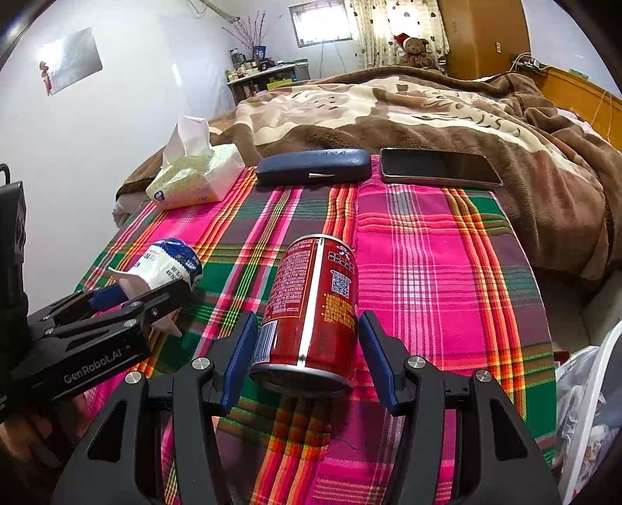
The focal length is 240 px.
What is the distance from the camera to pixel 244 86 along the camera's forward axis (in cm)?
187.8

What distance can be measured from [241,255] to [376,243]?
0.12 meters

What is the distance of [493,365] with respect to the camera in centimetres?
10.3

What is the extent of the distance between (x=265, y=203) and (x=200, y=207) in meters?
0.10

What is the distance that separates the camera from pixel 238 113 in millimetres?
727

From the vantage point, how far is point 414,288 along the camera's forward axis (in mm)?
158

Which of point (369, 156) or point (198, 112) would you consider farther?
point (198, 112)

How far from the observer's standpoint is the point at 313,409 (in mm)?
118

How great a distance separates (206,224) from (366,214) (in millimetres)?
187

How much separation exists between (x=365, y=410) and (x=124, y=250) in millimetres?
369

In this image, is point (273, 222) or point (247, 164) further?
point (247, 164)

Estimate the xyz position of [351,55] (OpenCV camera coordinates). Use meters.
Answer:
(0.465, -2.007, 1.710)

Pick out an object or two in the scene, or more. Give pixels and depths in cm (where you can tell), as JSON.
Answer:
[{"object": "red drink can", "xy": [311, 295], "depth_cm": 11.3}, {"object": "bag", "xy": [583, 388]}]

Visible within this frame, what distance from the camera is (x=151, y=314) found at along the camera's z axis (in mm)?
118

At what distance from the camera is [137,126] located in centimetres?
108.3

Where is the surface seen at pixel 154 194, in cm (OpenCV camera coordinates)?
(-23.2, -9.8, 30.8)

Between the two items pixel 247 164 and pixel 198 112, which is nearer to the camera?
pixel 247 164

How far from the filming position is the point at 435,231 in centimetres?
18.9
